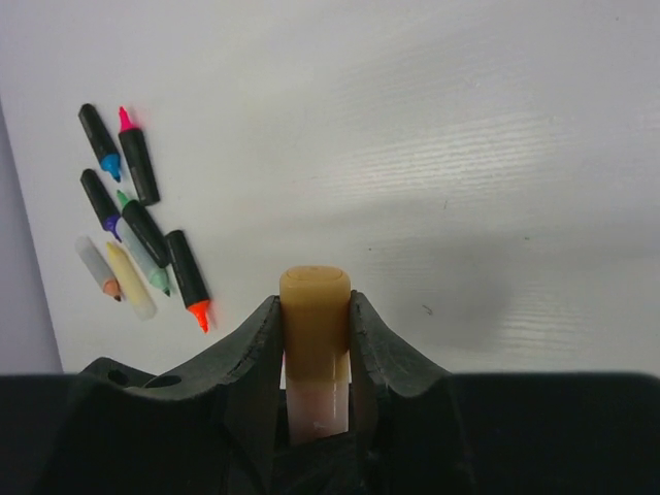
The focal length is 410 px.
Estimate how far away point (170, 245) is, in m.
0.382
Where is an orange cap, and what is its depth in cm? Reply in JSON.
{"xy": [198, 308], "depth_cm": 37.3}
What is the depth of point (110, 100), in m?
0.415
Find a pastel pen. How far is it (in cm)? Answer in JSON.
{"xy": [134, 289], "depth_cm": 44.0}
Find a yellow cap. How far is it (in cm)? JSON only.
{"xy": [315, 293], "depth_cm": 12.9}
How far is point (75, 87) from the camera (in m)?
0.451
